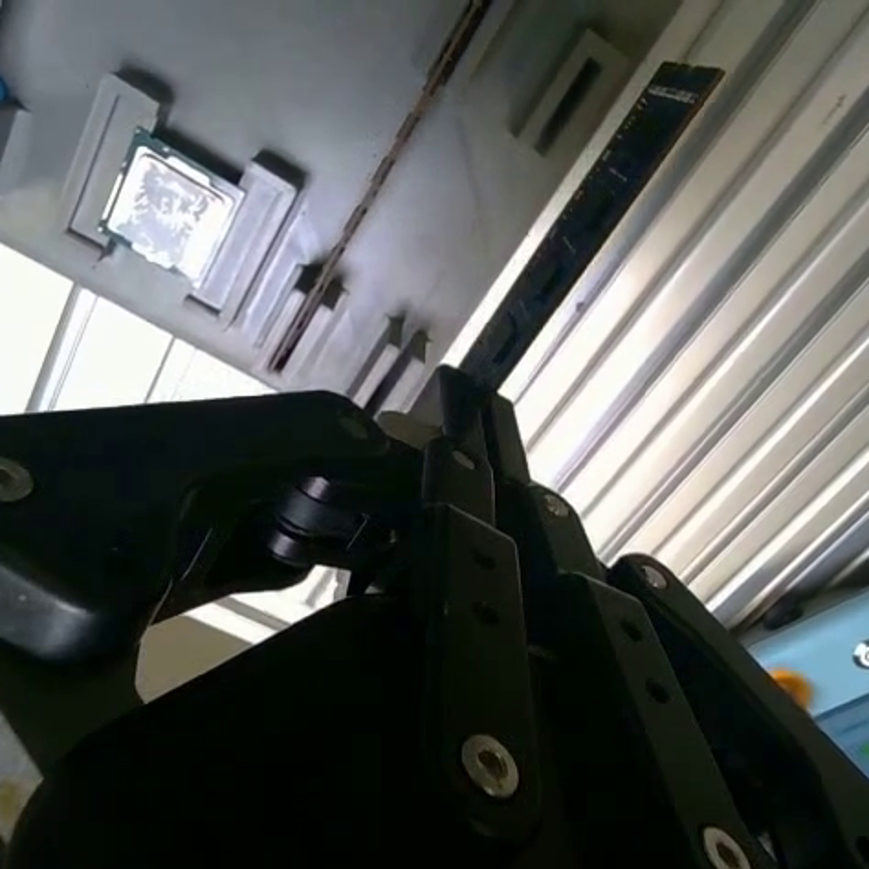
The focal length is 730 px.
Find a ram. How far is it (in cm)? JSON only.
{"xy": [587, 219], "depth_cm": 14.5}
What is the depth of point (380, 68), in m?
0.224
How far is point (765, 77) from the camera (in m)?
0.231
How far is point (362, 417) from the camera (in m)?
0.115
